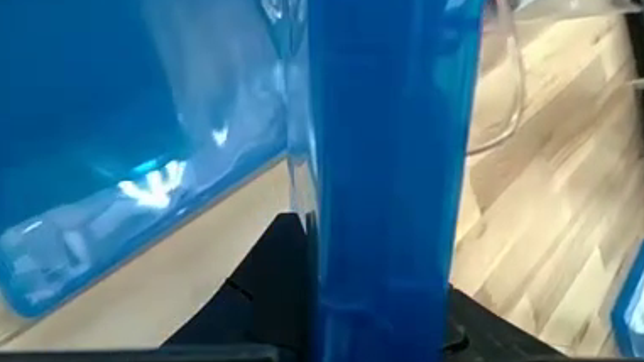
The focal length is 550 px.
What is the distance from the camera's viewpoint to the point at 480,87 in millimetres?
420

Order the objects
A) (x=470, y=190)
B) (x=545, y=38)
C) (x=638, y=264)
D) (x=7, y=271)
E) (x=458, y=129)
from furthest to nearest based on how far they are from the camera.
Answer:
(x=638, y=264)
(x=545, y=38)
(x=470, y=190)
(x=7, y=271)
(x=458, y=129)

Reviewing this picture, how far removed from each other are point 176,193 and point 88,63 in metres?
0.063

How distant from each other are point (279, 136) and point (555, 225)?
0.335 m

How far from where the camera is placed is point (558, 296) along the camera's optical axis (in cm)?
50.5

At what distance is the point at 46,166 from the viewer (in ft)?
0.634

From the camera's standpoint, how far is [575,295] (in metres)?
0.529

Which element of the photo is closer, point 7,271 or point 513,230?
point 7,271

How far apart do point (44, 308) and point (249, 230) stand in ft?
0.331

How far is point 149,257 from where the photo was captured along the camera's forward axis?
0.765 feet

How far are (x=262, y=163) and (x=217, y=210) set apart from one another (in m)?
0.031

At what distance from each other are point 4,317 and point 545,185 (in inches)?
17.02

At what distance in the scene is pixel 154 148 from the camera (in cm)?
22.1

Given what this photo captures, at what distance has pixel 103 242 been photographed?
20.8cm

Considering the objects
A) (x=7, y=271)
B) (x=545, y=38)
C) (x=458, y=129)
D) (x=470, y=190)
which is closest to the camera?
(x=458, y=129)

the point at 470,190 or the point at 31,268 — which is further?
the point at 470,190

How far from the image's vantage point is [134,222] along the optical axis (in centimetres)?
21.5

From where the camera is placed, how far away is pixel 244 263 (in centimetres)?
8.3

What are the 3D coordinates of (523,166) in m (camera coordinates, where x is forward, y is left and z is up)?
(0.463, -0.165, 0.012)

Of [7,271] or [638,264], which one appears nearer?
[7,271]

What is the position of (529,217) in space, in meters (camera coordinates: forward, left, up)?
(0.471, -0.173, -0.030)

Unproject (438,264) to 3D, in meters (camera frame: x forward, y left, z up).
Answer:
(0.057, -0.012, -0.008)
